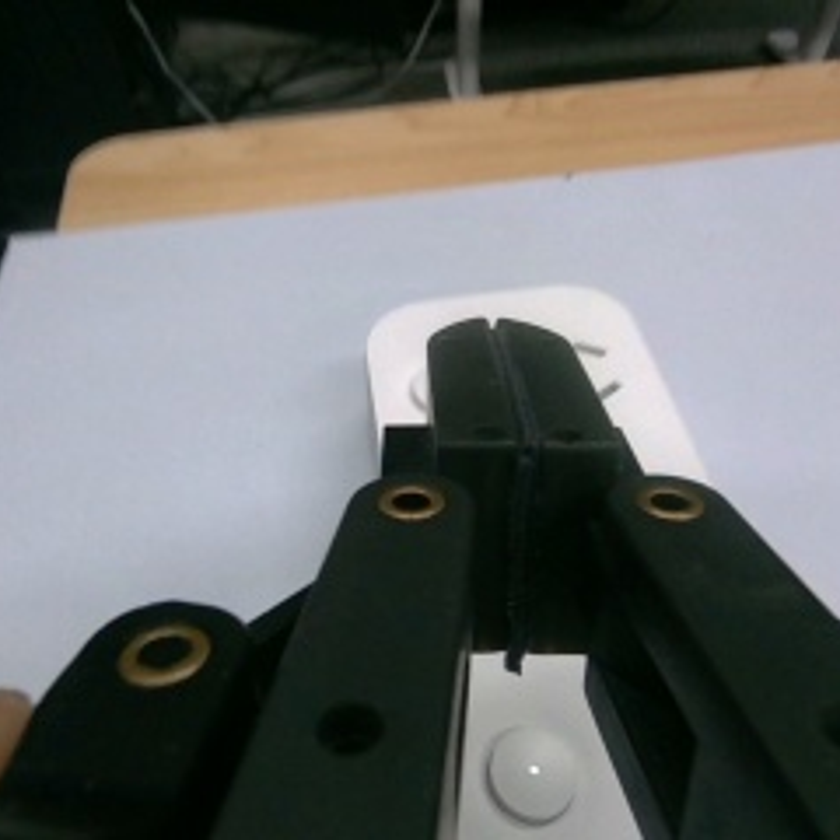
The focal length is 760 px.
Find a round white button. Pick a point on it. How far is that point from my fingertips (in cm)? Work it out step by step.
Where the fingertips would meet: at (506, 463), depth ≈ 11.2 cm
Round white button: at (533, 778), depth ≈ 11.9 cm
Forward = object depth - fingertip depth = 11.9 - 11.2 = 0.7 cm
Right of the fingertips ≈ 0.5 cm
Down from the fingertips ≈ 5.0 cm
Total distance = √(forward² + right² + down²) = √(0.7² + 0.5² + 5.0²) = 5.1 cm
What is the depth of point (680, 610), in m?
0.061
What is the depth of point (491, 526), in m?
0.082
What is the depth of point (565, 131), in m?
0.347
